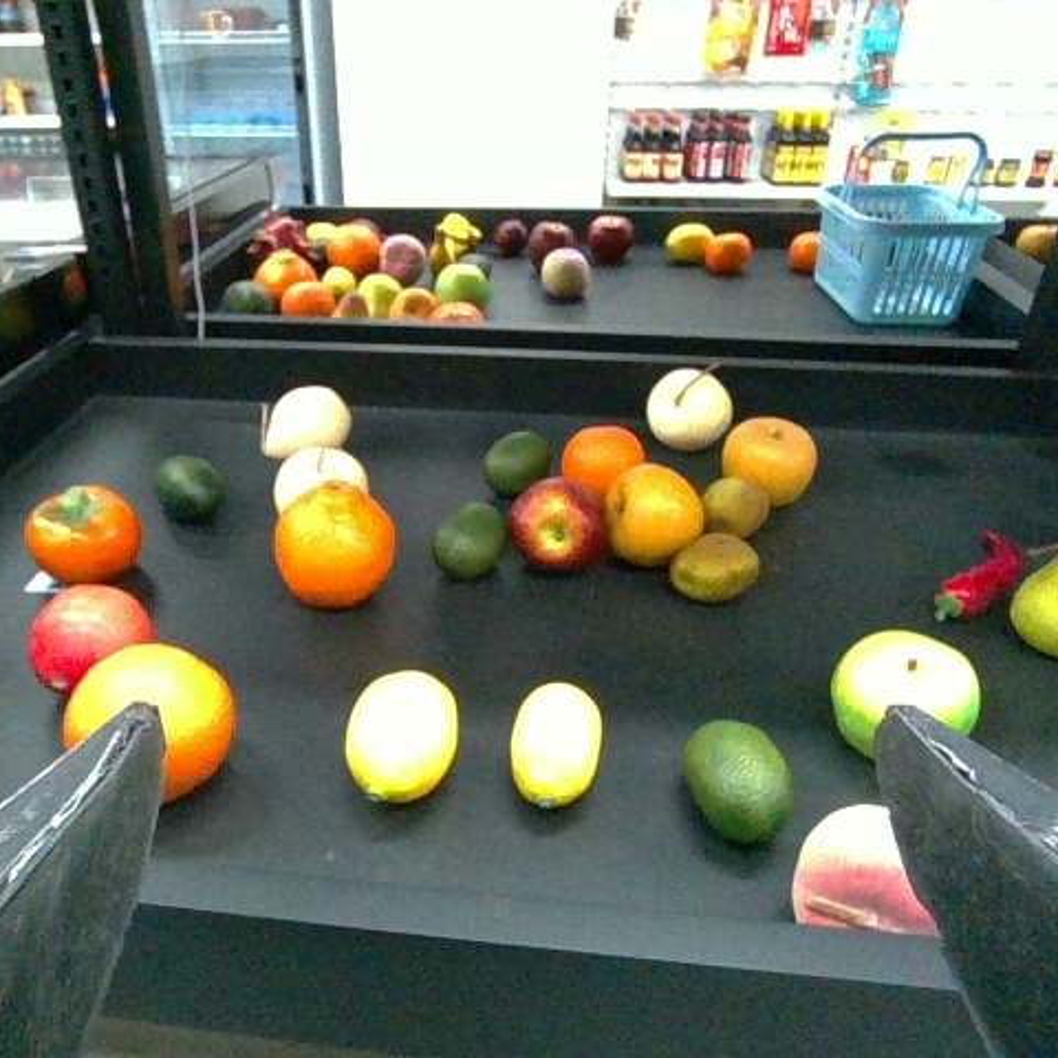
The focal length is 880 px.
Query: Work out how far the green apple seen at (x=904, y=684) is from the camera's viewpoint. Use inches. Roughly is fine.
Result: 21 in
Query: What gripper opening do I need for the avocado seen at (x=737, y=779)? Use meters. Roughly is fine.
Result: 0.06 m
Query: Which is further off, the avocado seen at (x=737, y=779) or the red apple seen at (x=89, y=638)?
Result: The red apple
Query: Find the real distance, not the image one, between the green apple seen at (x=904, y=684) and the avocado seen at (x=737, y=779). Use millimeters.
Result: 137 mm
